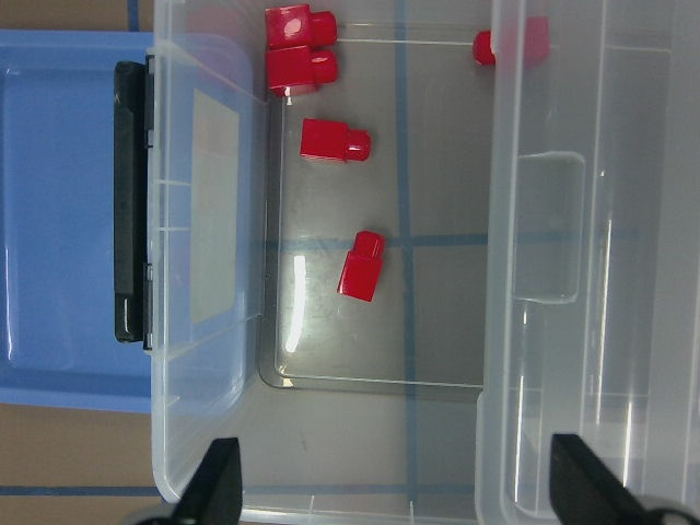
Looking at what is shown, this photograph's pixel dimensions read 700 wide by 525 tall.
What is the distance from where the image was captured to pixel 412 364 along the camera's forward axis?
18.73 inches

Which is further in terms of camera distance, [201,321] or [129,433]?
[129,433]

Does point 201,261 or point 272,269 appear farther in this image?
point 272,269

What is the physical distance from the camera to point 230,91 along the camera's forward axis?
14.72 inches

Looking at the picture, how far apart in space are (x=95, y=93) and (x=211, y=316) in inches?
10.21

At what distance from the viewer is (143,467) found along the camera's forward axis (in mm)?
498

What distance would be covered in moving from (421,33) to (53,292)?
415 millimetres

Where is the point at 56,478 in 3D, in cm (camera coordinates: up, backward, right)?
(-21.6, -50.5, -30.0)

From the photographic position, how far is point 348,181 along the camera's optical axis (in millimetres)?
453

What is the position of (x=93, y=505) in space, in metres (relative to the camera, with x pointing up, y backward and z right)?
(-0.243, -0.505, -0.263)

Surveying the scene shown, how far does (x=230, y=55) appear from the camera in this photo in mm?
371

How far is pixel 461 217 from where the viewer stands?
17.87 inches

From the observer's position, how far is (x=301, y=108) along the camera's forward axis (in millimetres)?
444

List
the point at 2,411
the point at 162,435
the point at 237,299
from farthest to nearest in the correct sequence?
1. the point at 2,411
2. the point at 237,299
3. the point at 162,435

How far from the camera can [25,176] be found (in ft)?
1.575

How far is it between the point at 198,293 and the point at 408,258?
19.3 cm

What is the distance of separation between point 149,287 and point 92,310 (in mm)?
218

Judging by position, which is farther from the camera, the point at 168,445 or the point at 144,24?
the point at 144,24

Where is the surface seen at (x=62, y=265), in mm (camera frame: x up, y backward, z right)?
(-4, -486, -282)

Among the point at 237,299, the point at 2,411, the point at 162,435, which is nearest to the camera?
the point at 162,435

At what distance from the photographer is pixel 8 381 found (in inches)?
18.96

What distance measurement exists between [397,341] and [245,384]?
0.466 feet

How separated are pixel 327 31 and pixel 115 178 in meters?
0.210
